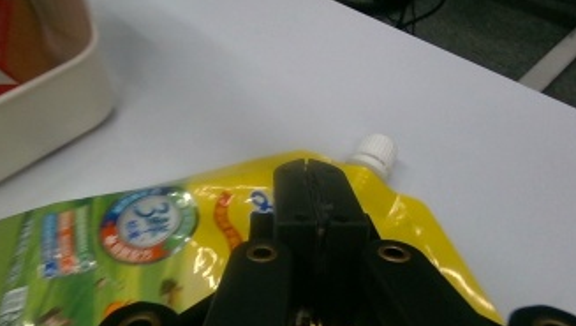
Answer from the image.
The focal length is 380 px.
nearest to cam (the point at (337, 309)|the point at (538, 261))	point at (337, 309)
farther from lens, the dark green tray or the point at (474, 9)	not in frame
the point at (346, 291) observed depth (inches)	3.0
